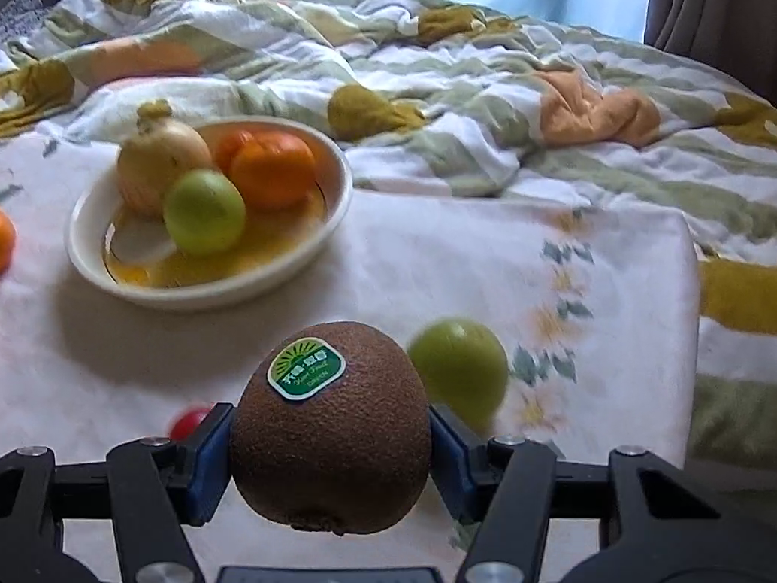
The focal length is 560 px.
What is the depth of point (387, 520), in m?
0.114
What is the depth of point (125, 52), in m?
0.979
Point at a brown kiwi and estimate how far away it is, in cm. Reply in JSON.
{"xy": [331, 429], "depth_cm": 11.2}
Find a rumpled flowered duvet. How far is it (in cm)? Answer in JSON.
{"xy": [470, 68], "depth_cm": 92.8}
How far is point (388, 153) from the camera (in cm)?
65.0
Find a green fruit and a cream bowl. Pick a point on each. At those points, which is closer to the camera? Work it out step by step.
Green fruit: at (204, 211), depth ~ 33.2 cm
Cream bowl: at (200, 298), depth ~ 29.8 cm
Compare the depths: 29.8 < 33.2
Answer: cream bowl
